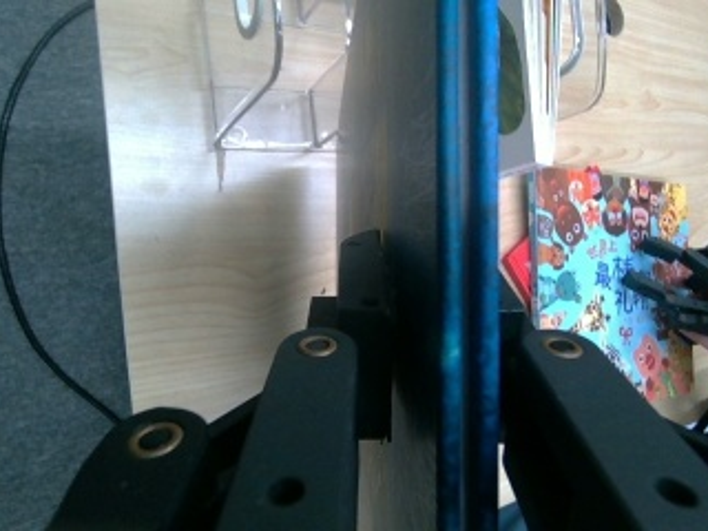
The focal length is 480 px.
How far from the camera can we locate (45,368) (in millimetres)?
845

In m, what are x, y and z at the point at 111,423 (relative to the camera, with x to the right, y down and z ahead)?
(-0.447, 0.292, 0.888)

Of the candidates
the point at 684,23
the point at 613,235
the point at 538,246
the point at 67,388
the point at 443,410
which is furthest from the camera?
the point at 67,388

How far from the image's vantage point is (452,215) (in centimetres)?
6.6

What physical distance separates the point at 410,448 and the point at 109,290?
0.94 m

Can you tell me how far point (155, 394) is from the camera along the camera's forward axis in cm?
32.5

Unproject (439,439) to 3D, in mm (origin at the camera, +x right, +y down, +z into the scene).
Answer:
(12, 24, 67)

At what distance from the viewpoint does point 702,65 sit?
25.83 inches

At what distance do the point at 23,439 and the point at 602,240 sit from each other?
952mm

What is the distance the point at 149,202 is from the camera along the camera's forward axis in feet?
1.07

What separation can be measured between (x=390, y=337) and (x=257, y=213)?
0.29 m

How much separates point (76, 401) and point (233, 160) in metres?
0.73

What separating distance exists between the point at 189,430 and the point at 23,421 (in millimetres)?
974

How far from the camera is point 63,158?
87.0 cm

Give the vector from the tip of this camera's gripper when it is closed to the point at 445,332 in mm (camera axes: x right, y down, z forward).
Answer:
(1, 7, -45)

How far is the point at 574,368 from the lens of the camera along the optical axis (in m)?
0.07

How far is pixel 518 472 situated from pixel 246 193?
1.031ft

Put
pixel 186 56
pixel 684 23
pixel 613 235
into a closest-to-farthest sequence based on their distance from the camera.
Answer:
pixel 186 56
pixel 613 235
pixel 684 23

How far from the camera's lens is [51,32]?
87.2 cm

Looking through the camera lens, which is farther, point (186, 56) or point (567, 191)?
point (567, 191)

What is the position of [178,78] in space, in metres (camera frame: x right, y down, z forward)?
(-0.124, -0.132, 0.339)

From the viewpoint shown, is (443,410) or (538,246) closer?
(443,410)

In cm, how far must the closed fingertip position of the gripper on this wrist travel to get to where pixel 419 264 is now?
3.5

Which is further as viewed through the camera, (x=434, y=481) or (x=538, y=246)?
(x=538, y=246)

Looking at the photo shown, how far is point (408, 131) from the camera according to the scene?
0.08 metres

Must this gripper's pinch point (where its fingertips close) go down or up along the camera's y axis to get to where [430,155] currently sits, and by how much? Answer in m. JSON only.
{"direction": "up", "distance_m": 0.018}

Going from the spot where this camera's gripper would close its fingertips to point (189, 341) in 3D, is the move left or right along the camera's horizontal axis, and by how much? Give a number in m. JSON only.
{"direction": "left", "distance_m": 0.126}
